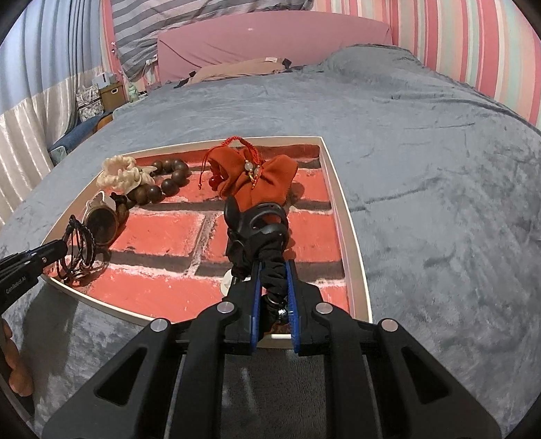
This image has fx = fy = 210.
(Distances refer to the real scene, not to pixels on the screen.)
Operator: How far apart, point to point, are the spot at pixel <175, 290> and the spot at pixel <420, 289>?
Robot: 19.1 centimetres
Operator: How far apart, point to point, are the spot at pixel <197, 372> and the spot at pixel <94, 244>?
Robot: 19.7 centimetres
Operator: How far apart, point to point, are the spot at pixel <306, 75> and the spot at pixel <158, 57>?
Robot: 133.4 centimetres
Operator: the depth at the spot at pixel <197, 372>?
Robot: 4.5 centimetres
